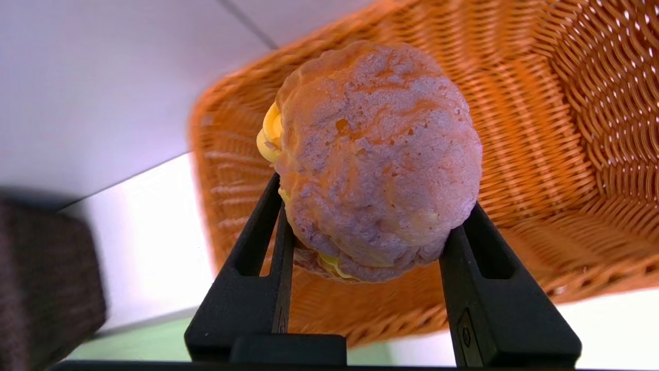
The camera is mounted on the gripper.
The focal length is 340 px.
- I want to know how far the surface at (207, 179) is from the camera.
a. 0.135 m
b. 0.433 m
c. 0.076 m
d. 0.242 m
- d.
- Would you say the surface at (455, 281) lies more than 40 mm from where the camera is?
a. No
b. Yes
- b.
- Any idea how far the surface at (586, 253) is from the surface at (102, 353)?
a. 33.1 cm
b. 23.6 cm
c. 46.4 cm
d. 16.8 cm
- c.
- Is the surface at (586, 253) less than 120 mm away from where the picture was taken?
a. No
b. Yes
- a.
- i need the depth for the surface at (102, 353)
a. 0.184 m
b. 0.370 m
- b.
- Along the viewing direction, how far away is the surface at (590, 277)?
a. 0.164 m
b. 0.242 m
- a.
